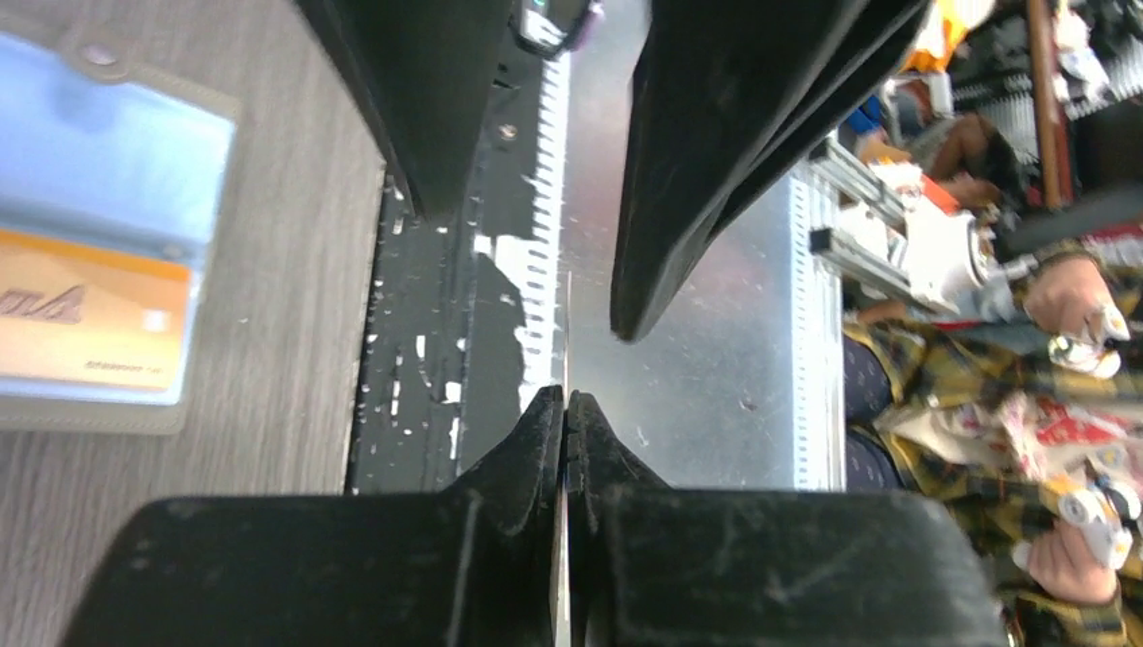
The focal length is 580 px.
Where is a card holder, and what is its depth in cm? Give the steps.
Location: (116, 134)
Edges: (119, 39), (119, 432)
Apparent size = 432 - 39 = 393 px
True size ≈ 16.9 cm
Depth = focal length * true size / apparent size = 580 * 16.9 / 393 = 24.9 cm
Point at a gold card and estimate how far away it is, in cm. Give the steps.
Location: (93, 302)
Edges: (81, 381), (96, 248)
Apparent size = sqrt((96 - 81)^2 + (381 - 248)^2) = 134 px
True size ≈ 5.4 cm
Depth = focal length * true size / apparent size = 580 * 5.4 / 134 = 23.4 cm
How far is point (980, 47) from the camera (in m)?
2.841
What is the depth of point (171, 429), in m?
0.253
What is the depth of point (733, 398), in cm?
54.3
